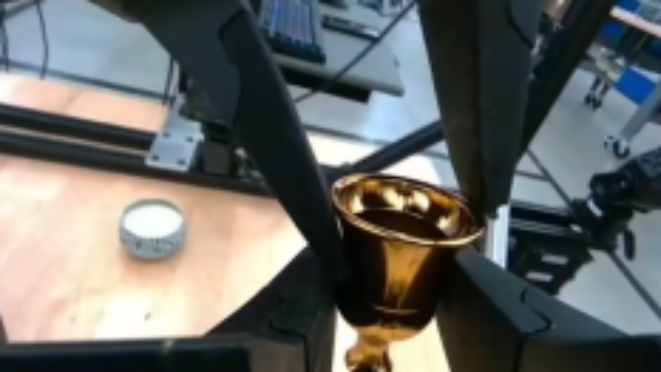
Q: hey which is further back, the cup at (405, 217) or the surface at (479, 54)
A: The cup at (405, 217)
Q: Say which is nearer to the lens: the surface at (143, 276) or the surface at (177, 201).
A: The surface at (143, 276)
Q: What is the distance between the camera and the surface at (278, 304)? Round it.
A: 7 centimeters
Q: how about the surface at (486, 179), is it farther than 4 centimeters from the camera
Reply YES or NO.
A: YES
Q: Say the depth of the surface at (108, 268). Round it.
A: 36 centimeters
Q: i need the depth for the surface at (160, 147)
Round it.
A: 46 centimeters
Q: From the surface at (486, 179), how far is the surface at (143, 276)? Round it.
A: 35 centimeters
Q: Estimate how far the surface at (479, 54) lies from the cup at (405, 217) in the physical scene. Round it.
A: 5 centimeters
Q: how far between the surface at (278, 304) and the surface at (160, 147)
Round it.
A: 43 centimeters
